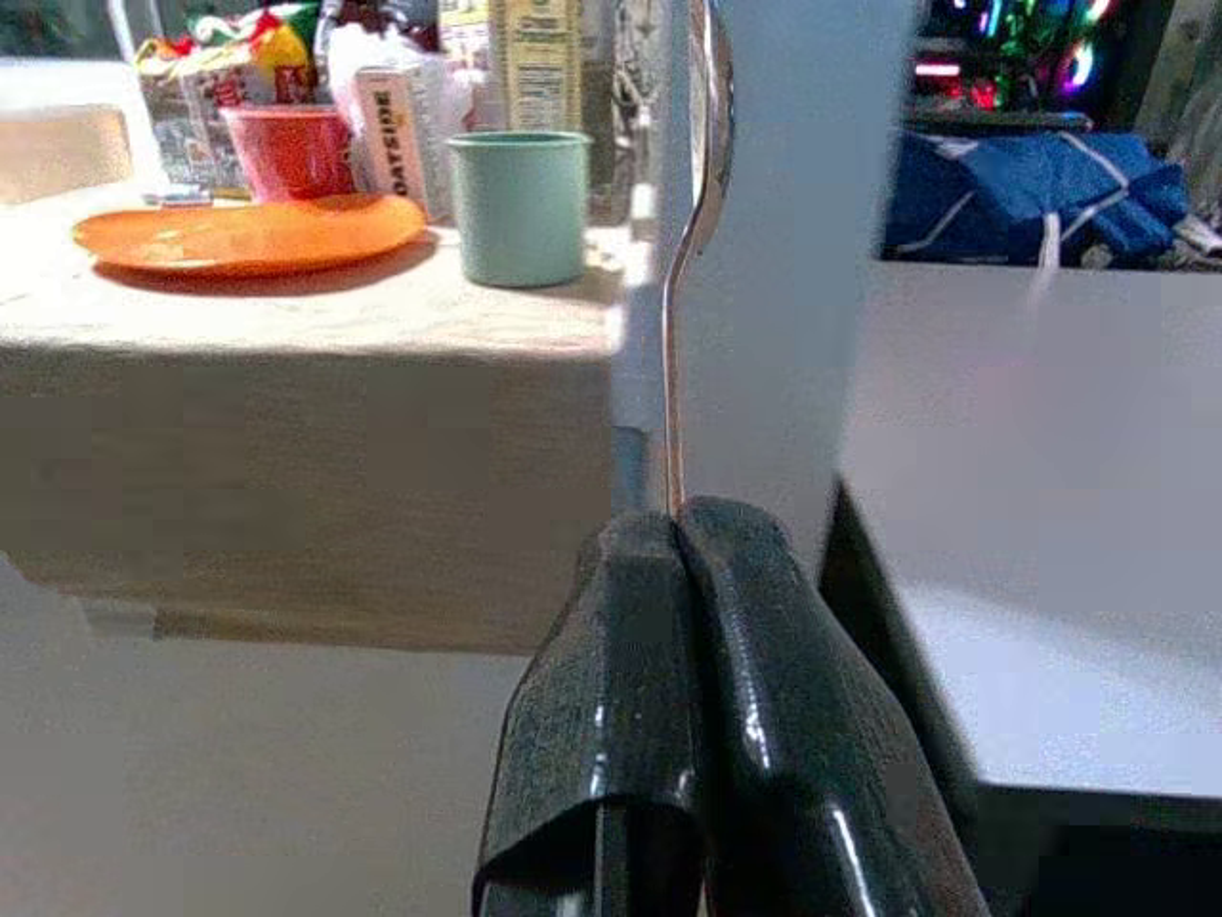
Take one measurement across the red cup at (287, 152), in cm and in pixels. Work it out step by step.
True span ≈ 8.8 cm
Endpoints: (239, 155), (348, 149)
Apparent span = √((348 − 239)² + (155 − 149)²) = 109 px
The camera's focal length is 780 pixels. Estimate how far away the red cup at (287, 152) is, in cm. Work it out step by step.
Depth = focal length × true span / apparent span = 780 × 8.8 / 109 = 63.0 cm
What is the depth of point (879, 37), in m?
0.26
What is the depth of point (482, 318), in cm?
38.4
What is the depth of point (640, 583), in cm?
7.3
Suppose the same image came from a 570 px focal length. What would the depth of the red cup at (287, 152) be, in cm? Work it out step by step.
Depth = focal length × true span / apparent span = 570 × 8.8 / 109 = 46.0 cm
